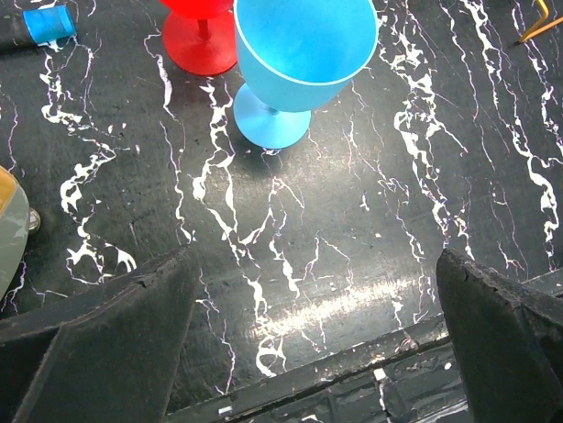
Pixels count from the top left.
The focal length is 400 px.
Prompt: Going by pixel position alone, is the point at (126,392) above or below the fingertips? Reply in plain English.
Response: In the photo, the point at (126,392) is below the fingertips.

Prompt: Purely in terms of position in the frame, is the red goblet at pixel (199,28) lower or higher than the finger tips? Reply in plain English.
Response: The red goblet at pixel (199,28) is higher in the frame.

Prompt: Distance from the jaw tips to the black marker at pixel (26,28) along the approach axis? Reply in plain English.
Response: In the pointing direction, the distance still to close between the jaws and the black marker at pixel (26,28) is 240 millimeters.

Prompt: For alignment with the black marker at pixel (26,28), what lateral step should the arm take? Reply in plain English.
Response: The left-right offset of the black marker at pixel (26,28) with respect to the end effector is 245 millimeters to the left.

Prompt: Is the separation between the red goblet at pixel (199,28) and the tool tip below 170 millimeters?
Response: no

